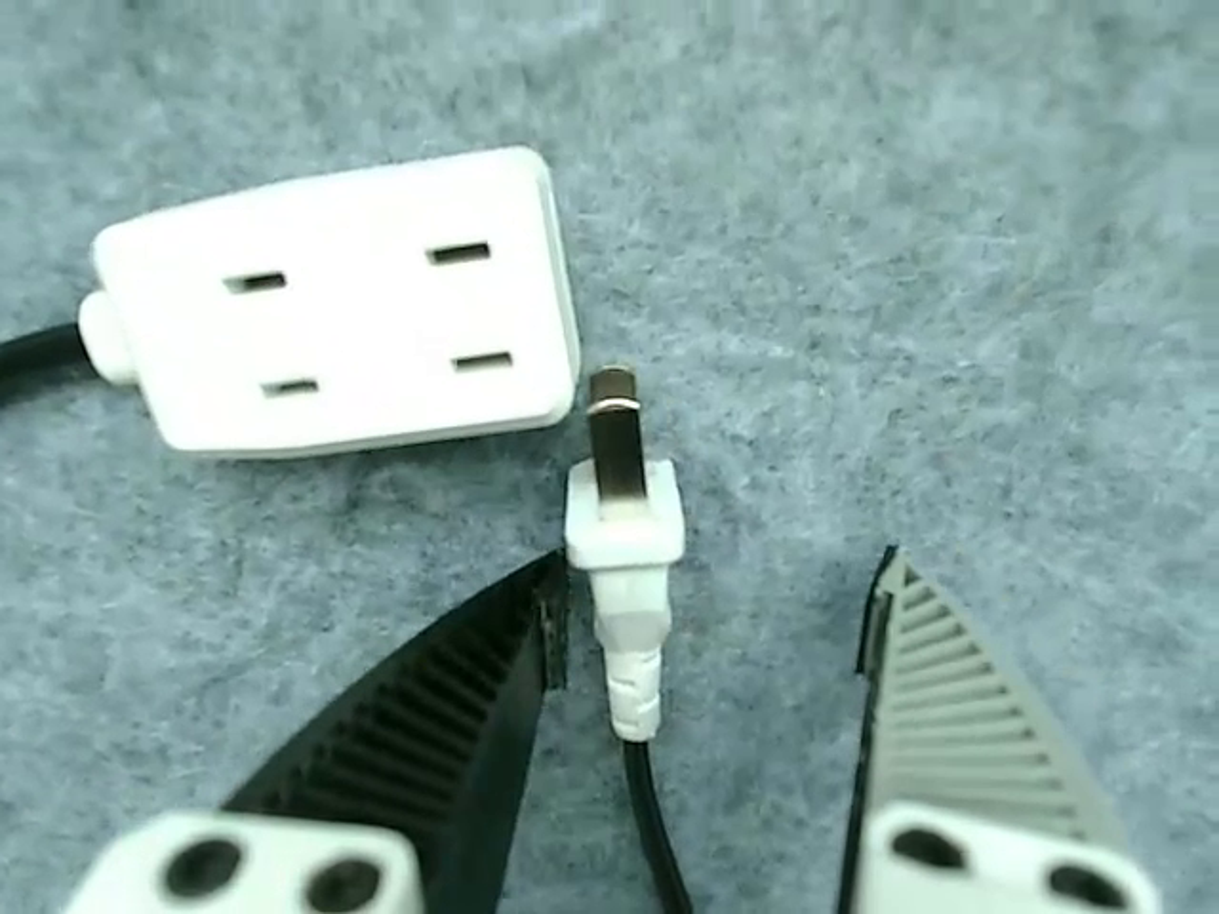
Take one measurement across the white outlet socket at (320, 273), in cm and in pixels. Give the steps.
Real size ≈ 3.2 cm
Edge pixels: (306, 177), (346, 448)
Size in pixels = √((346 - 306)² + (448 - 177)²) = 274 px
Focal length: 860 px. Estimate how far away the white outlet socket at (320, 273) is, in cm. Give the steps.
Depth = focal length · real size / size in pixels = 860 · 3.2 / 274 = 10.0 cm
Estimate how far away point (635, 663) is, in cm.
12.3
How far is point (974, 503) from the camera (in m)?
0.137
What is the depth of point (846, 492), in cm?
13.4
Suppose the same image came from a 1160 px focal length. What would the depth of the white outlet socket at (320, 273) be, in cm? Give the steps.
Depth = focal length · real size / size in pixels = 1160 · 3.2 / 274 = 13.5 cm
